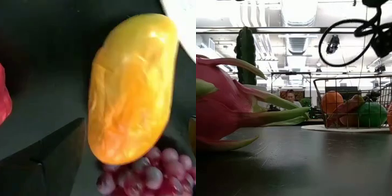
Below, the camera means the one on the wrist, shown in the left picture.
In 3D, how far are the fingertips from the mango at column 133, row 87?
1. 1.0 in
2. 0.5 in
1. 1.0 in
